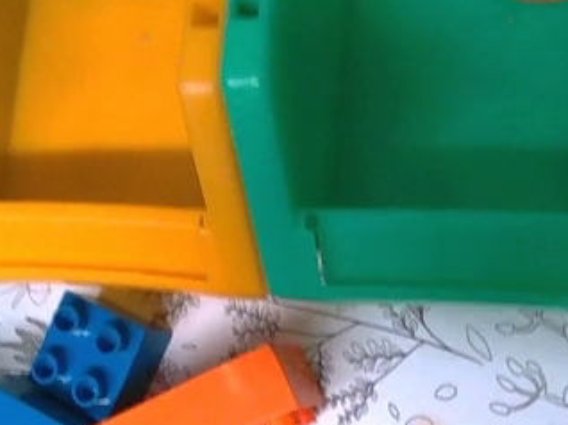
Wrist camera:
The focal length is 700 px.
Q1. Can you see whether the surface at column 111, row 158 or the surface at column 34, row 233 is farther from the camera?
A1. The surface at column 111, row 158.

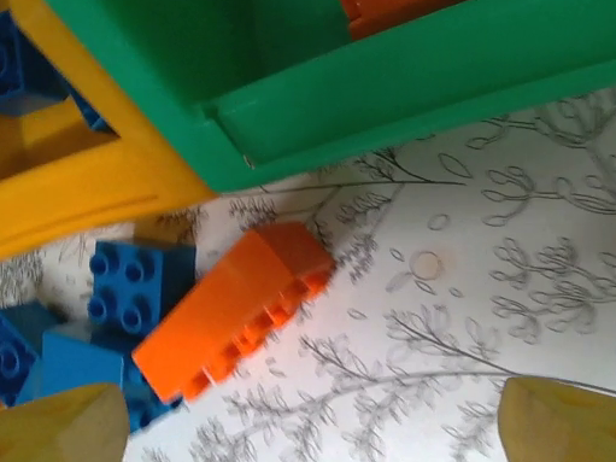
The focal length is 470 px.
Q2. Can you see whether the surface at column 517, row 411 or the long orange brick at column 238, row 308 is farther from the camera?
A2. The long orange brick at column 238, row 308.

